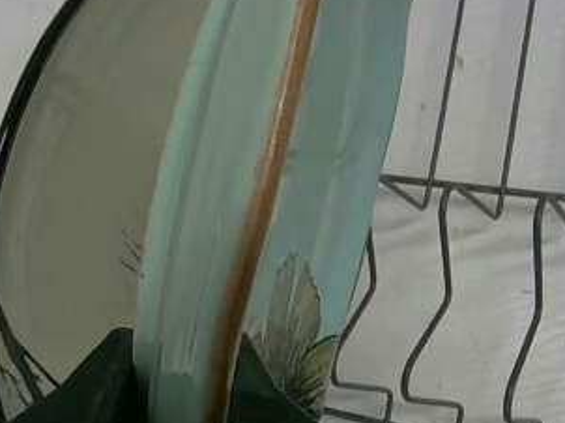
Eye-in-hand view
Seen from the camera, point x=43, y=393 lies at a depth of 7 in.
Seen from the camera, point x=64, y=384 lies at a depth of 4 in.
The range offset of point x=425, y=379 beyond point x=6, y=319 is 6 in.
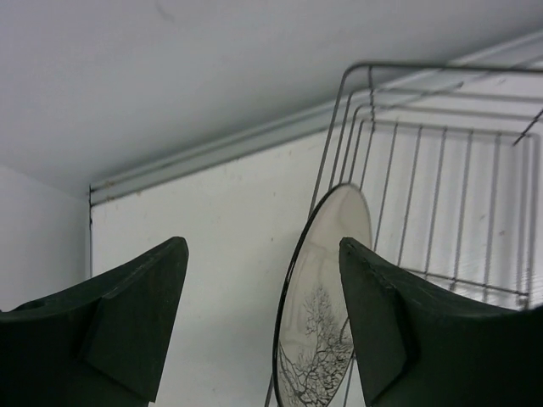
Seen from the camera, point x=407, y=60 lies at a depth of 19 in.
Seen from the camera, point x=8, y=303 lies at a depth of 19 in.
